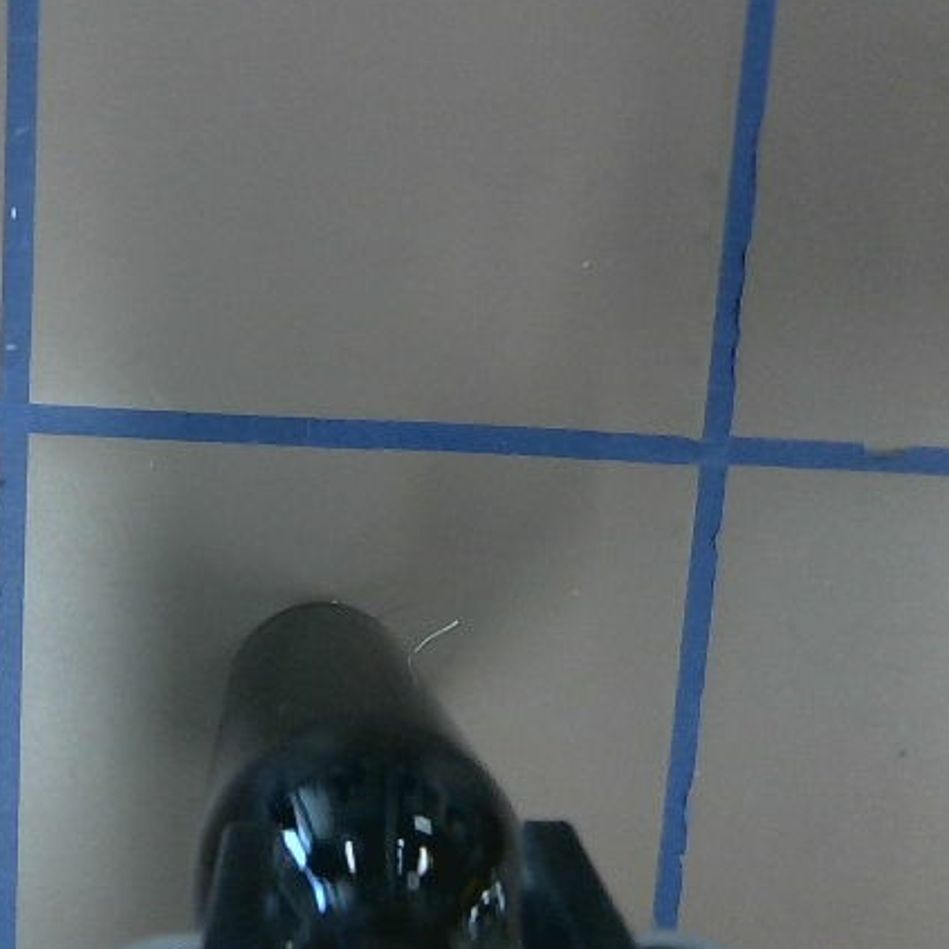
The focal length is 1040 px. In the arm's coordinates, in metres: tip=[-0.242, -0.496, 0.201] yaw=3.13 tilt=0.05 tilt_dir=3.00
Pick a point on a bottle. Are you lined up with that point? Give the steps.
Bottle: at (346, 804)
Going straight down, the gripper lands at: (376, 807)
Offset right in the picture ~ -0.005 m
Offset up in the picture ~ 0.000 m
Picture right, in the arm's axes = (cos(yaw), sin(yaw)) = (cos(3.13), sin(3.13)) = (-1.000, 0.012)
Picture up, in the arm's axes = (-sin(yaw), cos(yaw)) = (-0.012, -1.000)
Move = offset right * picture right + offset up * picture up = -0.005 * (-1.000, 0.012) + 0.000 * (-0.012, -1.000) = (0.005, 0.000) m
Goal = tip + move = (-0.242, -0.496) + (0.005, 0.000) = (-0.237, -0.496) m
Length of the move = sqrt(0.005**2 + 0.000**2) = 0.005 m
Lined up (within 0.02 m)? 0.005 < 0.02, so yes
